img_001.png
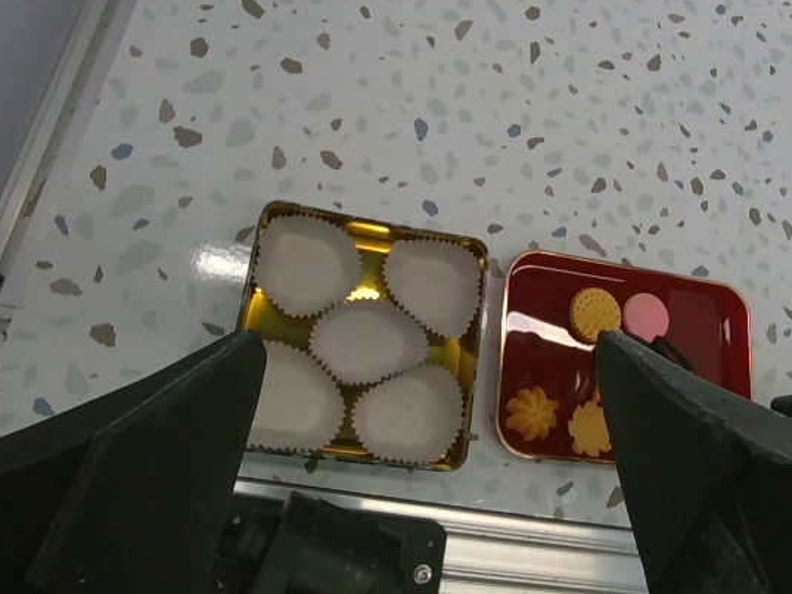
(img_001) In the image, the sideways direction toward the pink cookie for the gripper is right.
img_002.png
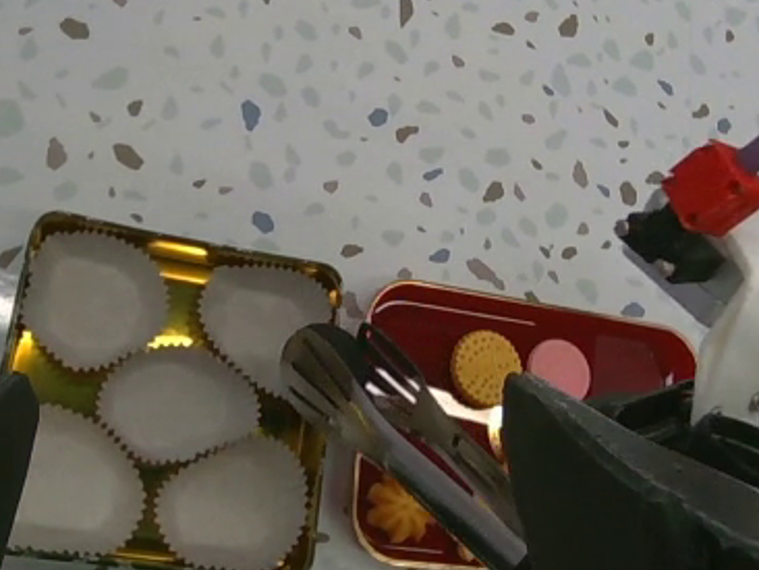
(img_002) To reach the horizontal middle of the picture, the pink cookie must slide left.
